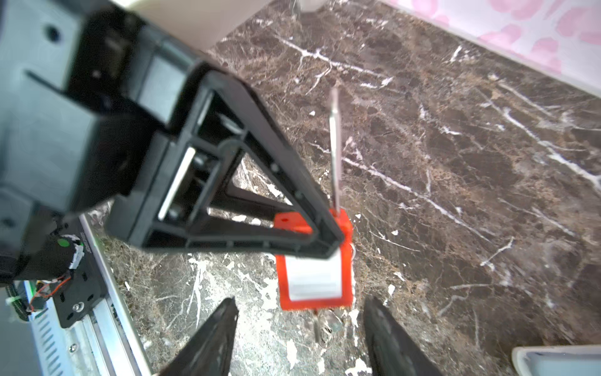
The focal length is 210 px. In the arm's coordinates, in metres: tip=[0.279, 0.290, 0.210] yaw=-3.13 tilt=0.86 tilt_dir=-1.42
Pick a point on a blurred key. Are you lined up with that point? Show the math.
Blurred key: pixel (317, 326)
Going straight down, the gripper lands at: (301, 305)
Gap right in the picture ≈ -0.008 m (as if seen from straight overhead; perspective puts the point's pixel right of the landing spot)
Gap up in the picture ≈ -0.039 m
Picture right, in the arm's axes = (cos(yaw), sin(yaw)) = (cos(-3.13), sin(-3.13)) = (-1.000, -0.012)
Picture up, in the arm's axes = (-sin(yaw), cos(yaw)) = (0.012, -1.000)
Move = gap right × picture right + gap up × picture up = -0.008 × (-1.000, -0.012) + (-0.039) × (0.012, -1.000) = (0.008, 0.039) m
Target = tip + move = (0.279, 0.290) + (0.008, 0.039) = (0.287, 0.329) m
Length of the move = √(0.008² + 0.039²) = 0.040 m
Lined up (within 0.02 m)? 0.040 ≥ 0.02, so no
